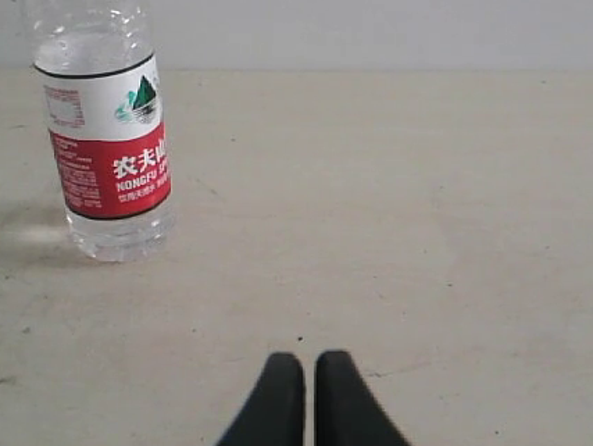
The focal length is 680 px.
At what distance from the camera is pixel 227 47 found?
65.9 cm

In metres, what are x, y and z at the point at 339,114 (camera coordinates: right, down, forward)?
(0.038, -0.095, 0.600)

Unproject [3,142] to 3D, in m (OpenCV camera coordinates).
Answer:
(-0.232, -0.064, 0.553)

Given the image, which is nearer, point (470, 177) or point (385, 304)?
point (385, 304)

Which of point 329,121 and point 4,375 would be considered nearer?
point 4,375

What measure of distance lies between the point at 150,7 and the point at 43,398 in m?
0.41

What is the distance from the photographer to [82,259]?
432mm

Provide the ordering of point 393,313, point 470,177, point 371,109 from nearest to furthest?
point 393,313
point 470,177
point 371,109

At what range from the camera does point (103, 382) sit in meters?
0.35

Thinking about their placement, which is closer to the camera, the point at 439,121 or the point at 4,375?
the point at 4,375

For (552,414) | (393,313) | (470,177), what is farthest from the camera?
(470,177)

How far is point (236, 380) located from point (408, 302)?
11.3cm

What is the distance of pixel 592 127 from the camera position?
584mm

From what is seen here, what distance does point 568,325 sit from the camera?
38.4cm

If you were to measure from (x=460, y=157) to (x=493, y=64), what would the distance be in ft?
0.58

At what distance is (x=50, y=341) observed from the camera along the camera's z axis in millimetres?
374

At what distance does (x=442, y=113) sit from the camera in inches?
23.81

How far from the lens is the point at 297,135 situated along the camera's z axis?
1.864 ft

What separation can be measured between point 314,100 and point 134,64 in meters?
0.28

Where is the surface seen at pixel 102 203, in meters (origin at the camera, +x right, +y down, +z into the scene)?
(-0.111, -0.011, 0.397)

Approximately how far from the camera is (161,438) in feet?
1.06

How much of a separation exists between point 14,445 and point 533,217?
0.35 metres

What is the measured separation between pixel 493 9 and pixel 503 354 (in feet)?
1.27
